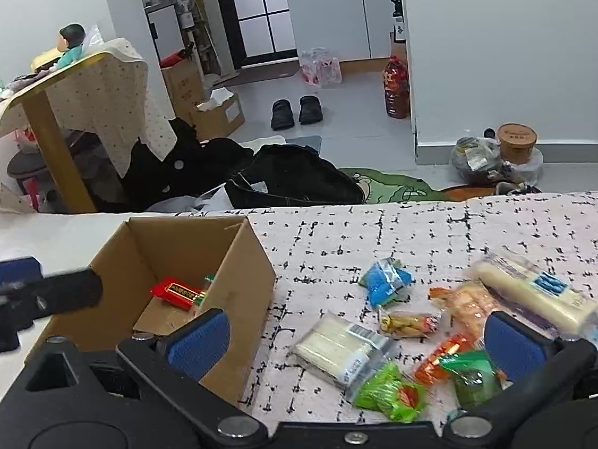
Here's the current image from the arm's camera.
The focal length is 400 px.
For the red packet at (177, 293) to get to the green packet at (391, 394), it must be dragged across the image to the right.
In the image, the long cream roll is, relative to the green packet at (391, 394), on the right.
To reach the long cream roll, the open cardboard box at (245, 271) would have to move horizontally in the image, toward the right.
